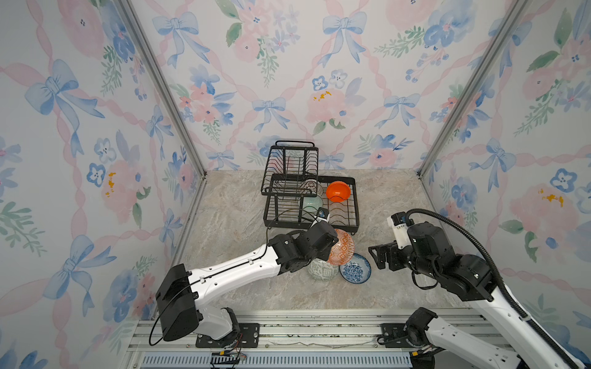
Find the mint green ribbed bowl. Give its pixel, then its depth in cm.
(311, 204), 106.4 cm
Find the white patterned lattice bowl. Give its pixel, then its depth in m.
(309, 189), 0.805 m
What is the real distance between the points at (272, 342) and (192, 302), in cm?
45.6
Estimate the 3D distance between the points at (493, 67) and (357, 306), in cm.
98.3
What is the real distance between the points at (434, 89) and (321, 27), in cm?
51.0
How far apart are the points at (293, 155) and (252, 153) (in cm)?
20.7
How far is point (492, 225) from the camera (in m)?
0.822
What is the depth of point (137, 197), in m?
0.758
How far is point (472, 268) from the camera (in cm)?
44.7
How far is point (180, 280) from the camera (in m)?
0.423
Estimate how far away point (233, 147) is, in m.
1.144
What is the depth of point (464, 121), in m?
0.960
